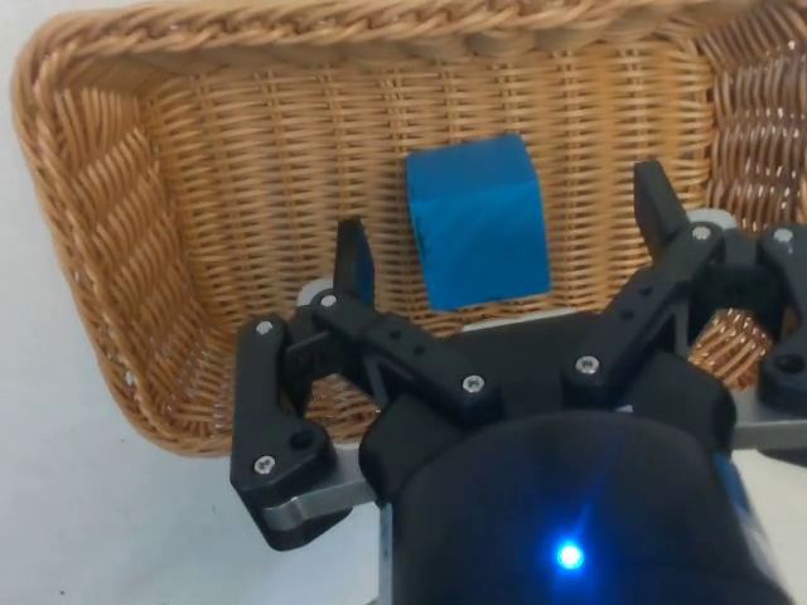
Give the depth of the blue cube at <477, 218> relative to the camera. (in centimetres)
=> 28.4 cm
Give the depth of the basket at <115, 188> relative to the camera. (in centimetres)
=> 30.7 cm
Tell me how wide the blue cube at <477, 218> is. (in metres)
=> 0.049 m
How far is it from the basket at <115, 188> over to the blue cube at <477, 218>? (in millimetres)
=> 144 mm
